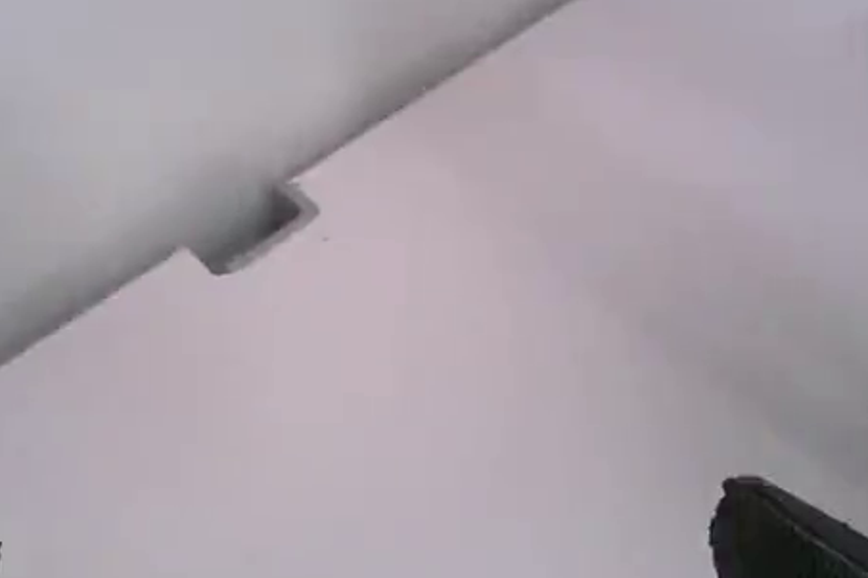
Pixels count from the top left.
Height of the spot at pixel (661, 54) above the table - 0.000 meters
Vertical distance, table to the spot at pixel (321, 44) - 0.052 meters
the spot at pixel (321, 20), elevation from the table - 0.066 meters
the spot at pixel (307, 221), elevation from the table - 0.000 meters
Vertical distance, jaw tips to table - 0.193 meters
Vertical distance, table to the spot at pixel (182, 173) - 0.023 meters
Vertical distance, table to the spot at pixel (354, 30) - 0.050 meters
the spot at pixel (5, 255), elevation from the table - 0.034 meters
